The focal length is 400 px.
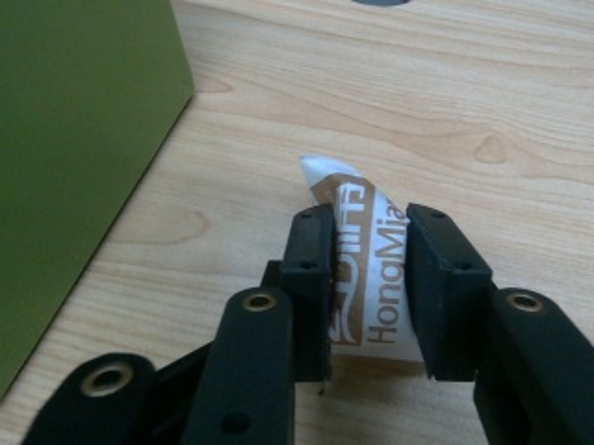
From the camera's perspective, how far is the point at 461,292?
0.233 feet

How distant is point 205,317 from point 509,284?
0.299 ft

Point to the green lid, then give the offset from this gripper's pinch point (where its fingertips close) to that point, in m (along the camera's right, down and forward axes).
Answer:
(28, 167), offset (-0.078, -0.019, -0.015)

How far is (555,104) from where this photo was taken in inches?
6.29

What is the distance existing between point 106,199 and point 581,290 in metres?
0.147

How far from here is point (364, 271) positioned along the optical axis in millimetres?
88

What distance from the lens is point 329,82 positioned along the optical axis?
0.169m

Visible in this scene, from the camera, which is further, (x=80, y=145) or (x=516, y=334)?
(x=80, y=145)

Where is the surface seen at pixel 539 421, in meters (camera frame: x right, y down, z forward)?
(0.031, 0.026, 0.049)

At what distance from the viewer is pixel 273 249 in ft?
0.418

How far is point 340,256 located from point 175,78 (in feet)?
0.318

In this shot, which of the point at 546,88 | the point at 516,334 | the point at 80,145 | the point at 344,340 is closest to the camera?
the point at 516,334

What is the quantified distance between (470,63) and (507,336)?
152mm

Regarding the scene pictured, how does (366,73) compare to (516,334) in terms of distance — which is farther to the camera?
(366,73)

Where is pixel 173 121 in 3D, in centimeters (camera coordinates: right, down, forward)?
(-4.5, -3.7, 15.2)

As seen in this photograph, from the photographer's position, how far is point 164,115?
5.71 inches

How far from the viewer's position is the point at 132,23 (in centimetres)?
11.8

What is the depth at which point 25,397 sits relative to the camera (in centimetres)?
10.7

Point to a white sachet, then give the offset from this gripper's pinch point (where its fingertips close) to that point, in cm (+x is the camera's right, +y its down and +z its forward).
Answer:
(344, 190), offset (-0.6, -1.4, -1.6)
